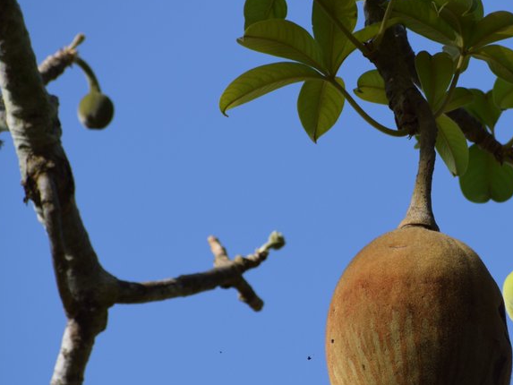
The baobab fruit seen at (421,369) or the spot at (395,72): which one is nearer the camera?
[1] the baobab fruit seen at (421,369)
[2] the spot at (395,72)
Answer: [1]
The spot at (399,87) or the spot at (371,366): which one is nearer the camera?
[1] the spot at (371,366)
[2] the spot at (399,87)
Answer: [1]
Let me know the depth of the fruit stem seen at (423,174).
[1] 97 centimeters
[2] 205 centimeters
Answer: [1]
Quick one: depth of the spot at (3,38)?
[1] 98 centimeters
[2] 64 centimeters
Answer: [1]
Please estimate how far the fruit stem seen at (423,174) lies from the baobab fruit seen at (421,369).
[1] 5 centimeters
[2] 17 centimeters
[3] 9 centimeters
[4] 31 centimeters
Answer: [2]
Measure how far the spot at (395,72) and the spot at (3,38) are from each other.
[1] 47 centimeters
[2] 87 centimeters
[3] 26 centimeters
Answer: [3]
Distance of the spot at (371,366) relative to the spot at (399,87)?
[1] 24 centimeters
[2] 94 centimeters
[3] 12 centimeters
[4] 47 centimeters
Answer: [1]
